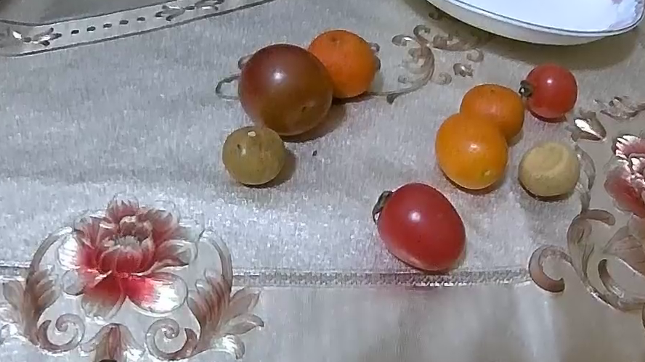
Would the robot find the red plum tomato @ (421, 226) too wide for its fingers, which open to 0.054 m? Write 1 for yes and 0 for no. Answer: 0
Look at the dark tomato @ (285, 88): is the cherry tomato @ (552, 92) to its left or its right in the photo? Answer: right
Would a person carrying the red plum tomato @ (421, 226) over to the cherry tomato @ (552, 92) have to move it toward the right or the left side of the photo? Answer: right
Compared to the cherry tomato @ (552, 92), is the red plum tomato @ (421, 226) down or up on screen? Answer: down
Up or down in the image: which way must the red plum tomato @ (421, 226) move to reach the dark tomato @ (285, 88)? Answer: up
